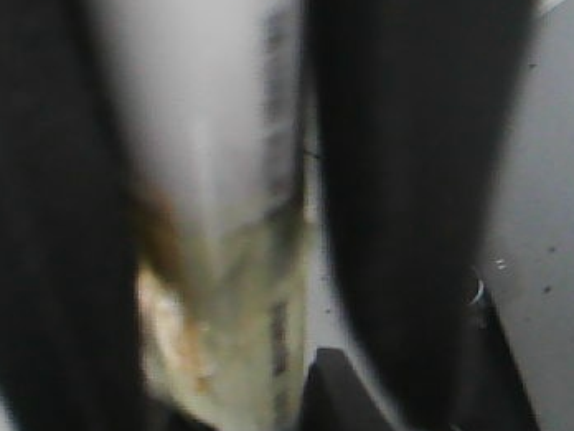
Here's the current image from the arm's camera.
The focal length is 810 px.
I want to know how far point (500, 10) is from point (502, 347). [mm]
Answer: 808 mm.
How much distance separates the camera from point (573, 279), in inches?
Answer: 25.9 in.
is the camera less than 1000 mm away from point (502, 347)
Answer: Yep.
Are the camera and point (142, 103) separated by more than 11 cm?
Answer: Nope.
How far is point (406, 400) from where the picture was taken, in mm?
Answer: 69 mm.
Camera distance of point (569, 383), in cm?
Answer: 70.9 cm.
